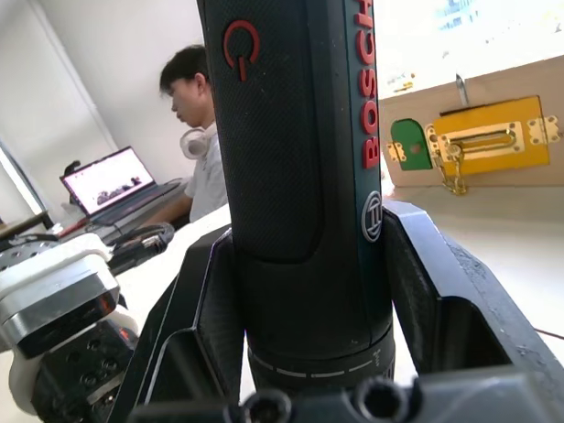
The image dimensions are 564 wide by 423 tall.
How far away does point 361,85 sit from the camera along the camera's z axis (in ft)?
0.220

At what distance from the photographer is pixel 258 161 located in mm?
70

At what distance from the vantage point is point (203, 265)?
0.247 ft

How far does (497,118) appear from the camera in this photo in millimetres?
362

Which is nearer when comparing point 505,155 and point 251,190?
point 251,190

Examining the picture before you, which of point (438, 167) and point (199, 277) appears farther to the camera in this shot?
point (438, 167)

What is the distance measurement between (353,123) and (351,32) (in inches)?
0.64

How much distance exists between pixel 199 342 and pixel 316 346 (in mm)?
29

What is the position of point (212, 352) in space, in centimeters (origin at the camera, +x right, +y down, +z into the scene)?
(-1.2, 2.5, 6.4)

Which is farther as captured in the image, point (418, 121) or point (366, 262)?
point (418, 121)

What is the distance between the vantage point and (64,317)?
0.154 meters

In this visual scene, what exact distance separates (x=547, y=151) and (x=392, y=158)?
0.594ft

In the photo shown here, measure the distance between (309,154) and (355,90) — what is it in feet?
0.049

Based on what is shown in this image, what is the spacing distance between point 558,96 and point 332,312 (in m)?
0.367

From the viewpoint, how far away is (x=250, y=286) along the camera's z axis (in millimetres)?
81

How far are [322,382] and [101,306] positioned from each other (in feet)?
0.419

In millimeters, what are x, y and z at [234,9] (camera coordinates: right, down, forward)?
(-8, -36, 63)

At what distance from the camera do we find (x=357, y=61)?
6.6cm

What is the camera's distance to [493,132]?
1.217ft

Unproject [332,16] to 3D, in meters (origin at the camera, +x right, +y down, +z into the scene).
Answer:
(0.009, -0.034, 0.062)

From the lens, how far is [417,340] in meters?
0.067
